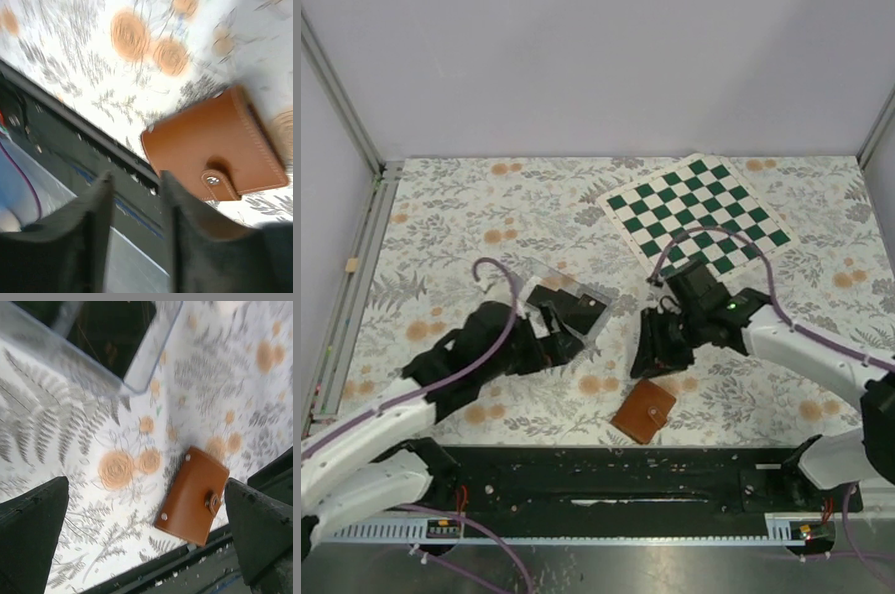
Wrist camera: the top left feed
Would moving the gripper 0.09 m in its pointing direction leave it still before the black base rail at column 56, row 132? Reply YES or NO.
YES.

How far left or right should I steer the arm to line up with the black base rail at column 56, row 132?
The lateral shift required before the jaws line up with the black base rail at column 56, row 132 is 0.109 m to the left.

